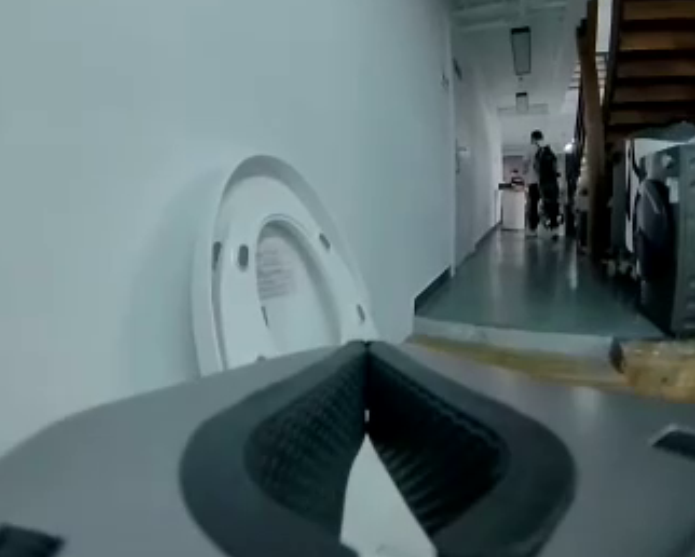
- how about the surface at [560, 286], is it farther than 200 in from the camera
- Nope.
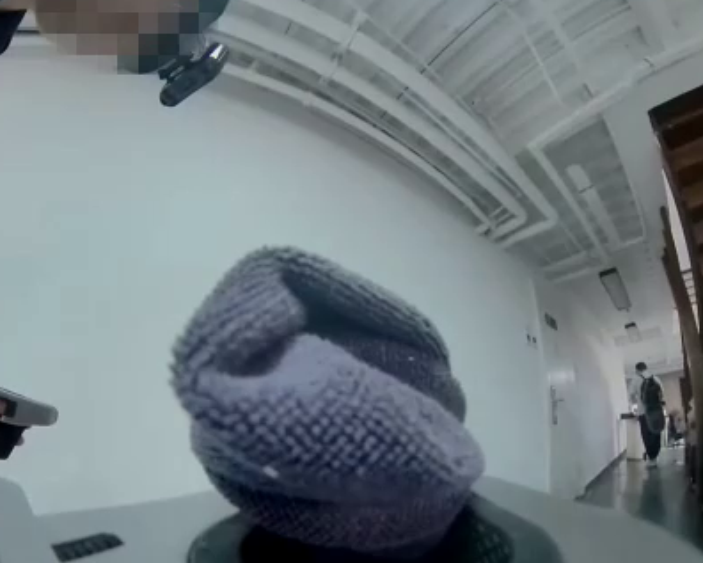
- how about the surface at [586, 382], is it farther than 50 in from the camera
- Yep.
